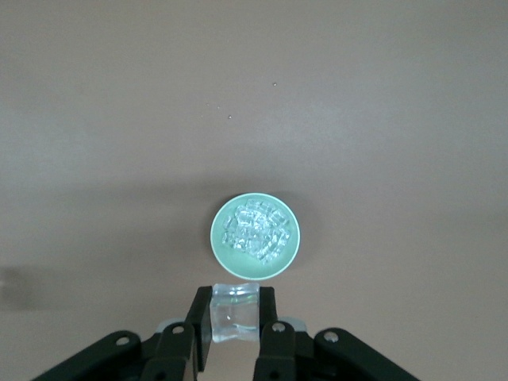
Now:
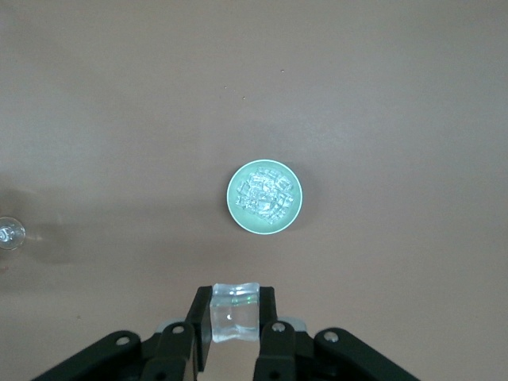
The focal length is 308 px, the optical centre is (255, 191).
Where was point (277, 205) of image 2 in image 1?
[271, 243]
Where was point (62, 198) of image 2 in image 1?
[19, 237]
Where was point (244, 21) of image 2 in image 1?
[228, 25]
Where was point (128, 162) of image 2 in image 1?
[96, 194]
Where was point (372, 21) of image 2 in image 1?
[380, 22]
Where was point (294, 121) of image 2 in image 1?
[290, 142]
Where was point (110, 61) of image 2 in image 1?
[69, 76]
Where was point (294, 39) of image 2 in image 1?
[287, 45]
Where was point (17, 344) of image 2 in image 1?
out of view
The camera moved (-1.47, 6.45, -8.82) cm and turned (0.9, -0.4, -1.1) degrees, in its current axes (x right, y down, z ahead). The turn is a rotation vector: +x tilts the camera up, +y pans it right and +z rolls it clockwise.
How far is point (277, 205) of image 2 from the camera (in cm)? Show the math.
Match in image 1: (271, 243)
Lens distortion: small
Without the rotation = (271, 243) rotated by (-0.9, 0.4, 1.1) degrees = (272, 248)
Shift in y = 248 − 205 = 43 px
Pixels from centre = 248 − 191 = 57 px
Depth = (focal length × move down − pixels from centre × move ahead) ÷ shift = (308 × 6.45 − 57 × (-8.82)) ÷ 43 = (1986.6 − (-502.74)) ÷ 43 = 2489.34 ÷ 43 = 57.9 cm
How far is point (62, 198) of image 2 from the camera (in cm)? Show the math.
Match in image 1: (19, 237)
Lens distortion: small
Without the rotation = (19, 237) rotated by (-0.9, 0.4, 1.1) degrees = (21, 237)
Shift in x = 21 − 62 = -41 px
Pixels from centre = 21 − 255 = -234 px
Depth = (focal length × move right − pixels from centre × move ahead) ÷ shift = (308 × (-1.47) − (-234) × (-8.82)) ÷ (-41) = (-452.76 − 2063.88) ÷ (-41) = -2516.64 ÷ (-41) = 61.4 cm
